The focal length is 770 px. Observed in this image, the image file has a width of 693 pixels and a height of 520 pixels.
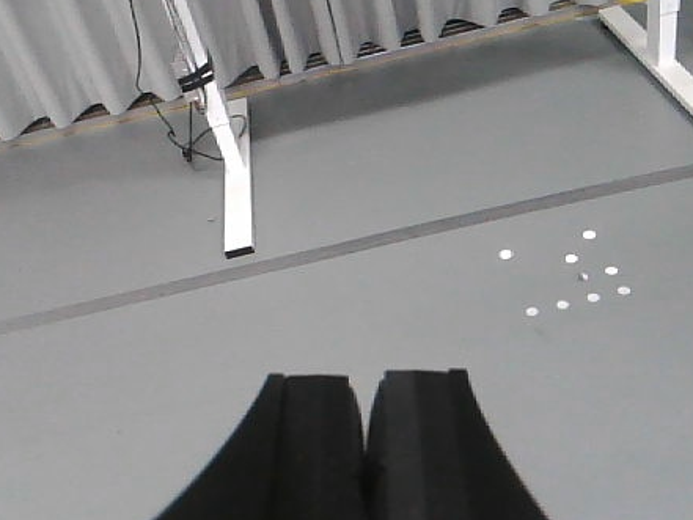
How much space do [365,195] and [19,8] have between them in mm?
1099

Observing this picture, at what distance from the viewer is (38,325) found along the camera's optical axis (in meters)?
1.62

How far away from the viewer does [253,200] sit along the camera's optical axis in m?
1.83

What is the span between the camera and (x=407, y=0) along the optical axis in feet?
7.17

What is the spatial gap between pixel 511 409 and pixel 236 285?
2.082 feet

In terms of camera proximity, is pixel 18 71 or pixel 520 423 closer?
pixel 520 423

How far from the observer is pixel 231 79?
7.414 ft

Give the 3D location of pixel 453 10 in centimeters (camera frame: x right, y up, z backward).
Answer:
(31.2, 72.8, -222.0)

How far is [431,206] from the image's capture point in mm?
1654

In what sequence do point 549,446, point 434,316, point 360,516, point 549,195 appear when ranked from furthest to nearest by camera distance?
1. point 549,195
2. point 434,316
3. point 549,446
4. point 360,516

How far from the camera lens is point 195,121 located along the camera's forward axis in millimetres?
2158

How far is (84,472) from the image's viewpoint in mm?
1301

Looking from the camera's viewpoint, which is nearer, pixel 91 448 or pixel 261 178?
pixel 91 448

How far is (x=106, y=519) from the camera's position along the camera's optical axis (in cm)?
122.0

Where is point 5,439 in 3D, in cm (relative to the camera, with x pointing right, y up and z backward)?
(-59.8, -31.4, -139.9)

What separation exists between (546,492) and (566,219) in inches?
24.18

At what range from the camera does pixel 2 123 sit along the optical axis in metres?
2.23

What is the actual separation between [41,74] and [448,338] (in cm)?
146.1

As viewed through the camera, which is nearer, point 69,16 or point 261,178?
point 261,178

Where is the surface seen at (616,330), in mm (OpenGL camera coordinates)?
(451, -118, -1288)

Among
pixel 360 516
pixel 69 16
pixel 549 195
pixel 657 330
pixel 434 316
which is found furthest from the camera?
pixel 69 16

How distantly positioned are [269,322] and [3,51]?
49.63 inches
